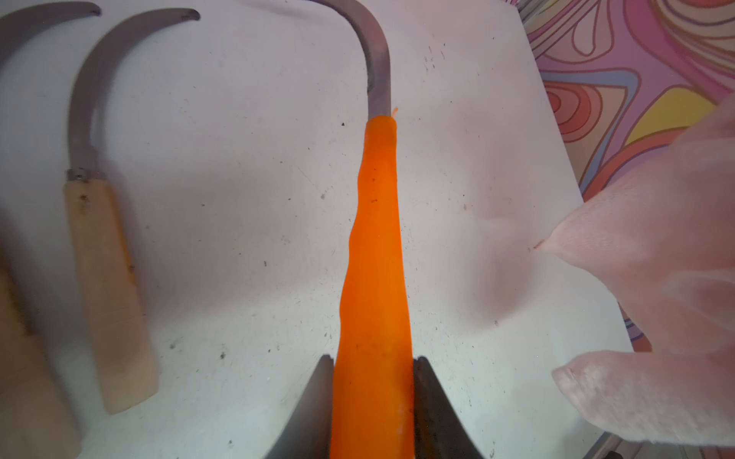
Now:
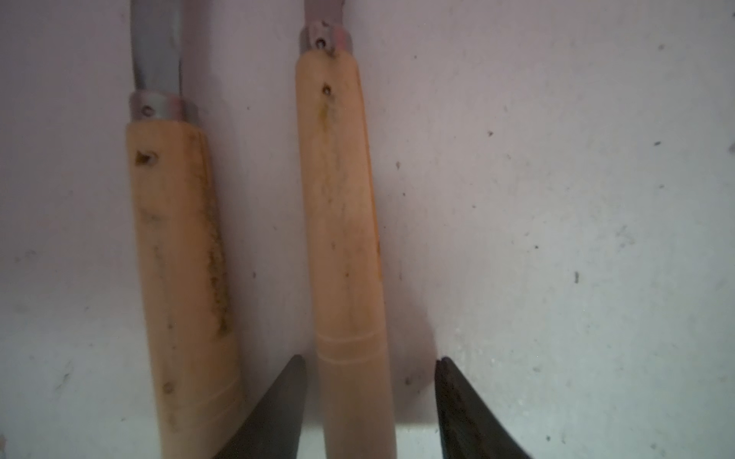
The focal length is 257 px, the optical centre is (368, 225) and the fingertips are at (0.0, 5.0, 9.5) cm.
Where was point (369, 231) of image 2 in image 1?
[119, 259]
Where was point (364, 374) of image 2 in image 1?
[119, 330]
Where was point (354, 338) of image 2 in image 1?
[111, 313]
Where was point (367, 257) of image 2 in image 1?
[118, 271]
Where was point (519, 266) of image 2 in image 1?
[232, 264]
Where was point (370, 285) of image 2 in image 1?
[119, 284]
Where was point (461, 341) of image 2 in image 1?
[205, 312]
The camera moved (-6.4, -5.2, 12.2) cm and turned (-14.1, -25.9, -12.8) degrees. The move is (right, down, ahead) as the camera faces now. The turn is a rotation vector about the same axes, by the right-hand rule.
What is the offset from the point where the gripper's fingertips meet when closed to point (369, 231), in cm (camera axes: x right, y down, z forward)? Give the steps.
In image 1: (119, 259)
Lens distortion: small
Corrected for the turn = (119, 259) rotated by (14.1, 25.9, 12.8) degrees = (286, 162)
Parallax in x = 286 − 369 = -83 px
Pixels from centre = 286 − 368 = -82 px
Depth = (focal length × move right − pixels from centre × move ahead) / parallax = (257 × (-6.4) − (-82) × 12.2) / (-83) = (-1644.8 − (-1000.4)) / (-83) = -644.4 / (-83) = 7.8 cm
Right of the camera = (x − centre x) × depth / focal length = (369 − 368) × 7.8 / 257 = 0.0 cm
Down from the camera = (y − centre y) × depth / focal length = (231 − 225) × 7.8 / 257 = 0.2 cm
From the fingertips = (right, down, depth) − fingertips = (0.0, 0.2, 7.8) − (0.0, 5.0, 9.5) = (0.0, -4.8, -1.7) cm
Between the fingers? no
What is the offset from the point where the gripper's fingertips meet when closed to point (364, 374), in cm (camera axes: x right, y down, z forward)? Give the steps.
In image 1: (119, 330)
Lens distortion: small
Corrected for the turn = (119, 330) rotated by (14.1, 25.9, 12.8) degrees = (282, 215)
Parallax in y = 215 − 374 = -159 px
Pixels from centre = 215 − 225 = -10 px
Depth = (focal length × move down − pixels from centre × move ahead) / parallax = (257 × (-5.2) − (-10) × 12.2) / (-159) = (-1336.4 − (-122)) / (-159) = -1214.4 / (-159) = 7.6 cm
Right of the camera ≈ -0.1 cm
Down from the camera ≈ 4.2 cm
From the fingertips = (right, down, depth) − fingertips = (-0.1, 4.2, 7.6) − (0.0, 5.0, 9.5) = (-0.1, -0.8, -1.9) cm
Between the fingers? maybe
